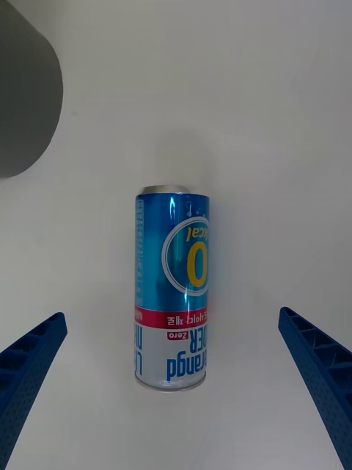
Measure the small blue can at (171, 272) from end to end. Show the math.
Actual size ≈ 12.9 cm
Edges: (170, 390), (172, 188)
Apparent size = √((172 - 170)² + (390 - 188)²) = 202 px
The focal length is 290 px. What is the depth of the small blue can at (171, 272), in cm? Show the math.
Depth = focal length · actual size / apparent size = 290 · 12.9 / 202 = 18.5 cm
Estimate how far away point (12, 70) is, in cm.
22.0
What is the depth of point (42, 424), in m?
0.292
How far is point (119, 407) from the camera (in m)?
0.255
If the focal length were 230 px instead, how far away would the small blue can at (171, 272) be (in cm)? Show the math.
Depth = focal length · actual size / apparent size = 230 · 12.9 / 202 = 14.7 cm
